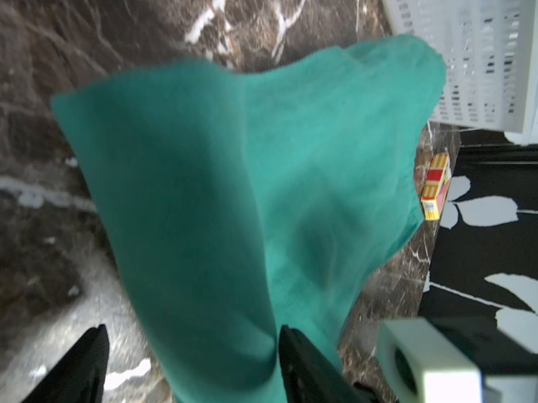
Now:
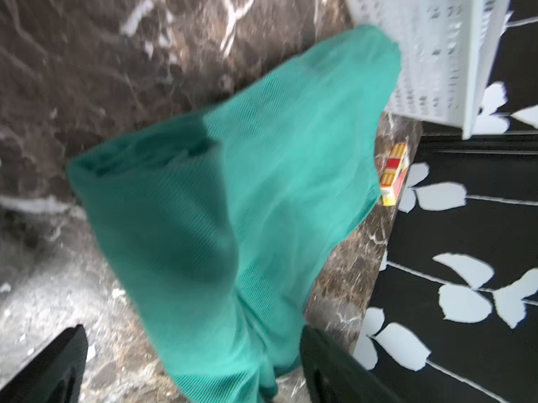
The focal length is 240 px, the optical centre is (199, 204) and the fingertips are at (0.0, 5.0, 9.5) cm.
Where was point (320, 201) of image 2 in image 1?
[361, 205]
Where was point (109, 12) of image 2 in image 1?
[176, 21]
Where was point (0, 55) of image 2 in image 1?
[83, 60]
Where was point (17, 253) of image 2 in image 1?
[86, 255]
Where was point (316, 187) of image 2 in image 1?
[356, 187]
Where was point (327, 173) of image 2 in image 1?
[368, 172]
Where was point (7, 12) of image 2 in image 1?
[92, 22]
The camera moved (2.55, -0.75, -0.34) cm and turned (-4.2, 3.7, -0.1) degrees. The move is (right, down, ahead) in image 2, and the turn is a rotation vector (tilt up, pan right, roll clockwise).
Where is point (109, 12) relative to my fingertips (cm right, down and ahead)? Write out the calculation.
In image 1: (176, 21)
Lens distortion: small
Corrected for the turn = (176, 21) rotated by (4.2, -3.7, 0.1) degrees = (159, -10)
Shift in x = 159 − 109 = 50 px
Pixels from centre = 159 − 199 = -40 px
Depth = (focal length × move right − pixels from centre × move ahead) ÷ shift = (240 × 2.55 − (-40) × (-0.34)) ÷ 50 = (612 − 13.6) ÷ 50 = 598.4 ÷ 50 = 12.0 cm
Right of the camera ≈ -4.5 cm
Down from the camera ≈ -9.0 cm
From the fingertips = (right, down, depth) − fingertips = (-4.5, -9.0, 12.0) − (0.0, 5.0, 9.5) = (-4.5, -14.0, 2.5) cm
Between the fingers? no
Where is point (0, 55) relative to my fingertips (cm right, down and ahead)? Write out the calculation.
In image 1: (83, 60)
Lens distortion: small
Corrected for the turn = (83, 60) rotated by (4.2, -3.7, 0.1) degrees = (57, 29)
Shift in x = 57 − 0 = 57 px
Pixels from centre = 57 − 199 = -142 px
Depth = (focal length × move right − pixels from centre × move ahead) ÷ shift = (240 × 2.55 − (-142) × (-0.34)) ÷ 57 = (612 − 48.28) ÷ 57 = 563.72 ÷ 57 = 9.9 cm
Right of the camera ≈ -8.2 cm
Down from the camera ≈ -5.8 cm
From the fingertips = (right, down, depth) − fingertips = (-8.2, -5.8, 9.9) − (0.0, 5.0, 9.5) = (-8.2, -10.8, 0.4) cm
Between the fingers? no
